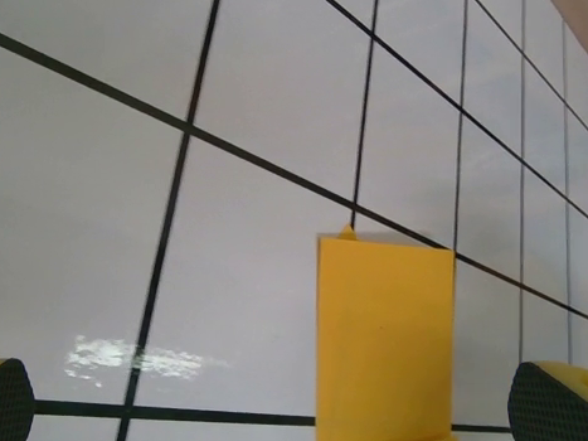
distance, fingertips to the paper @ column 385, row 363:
17 cm
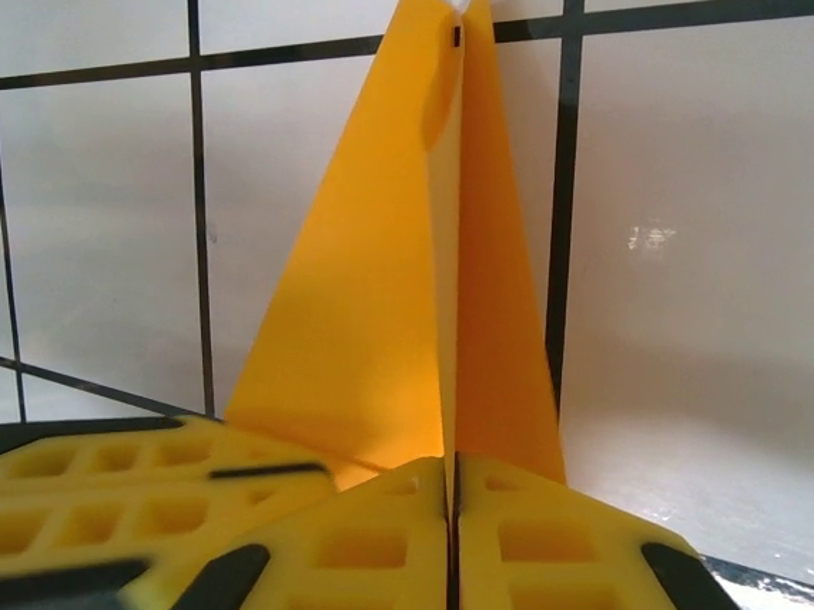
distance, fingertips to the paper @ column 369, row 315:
4 cm
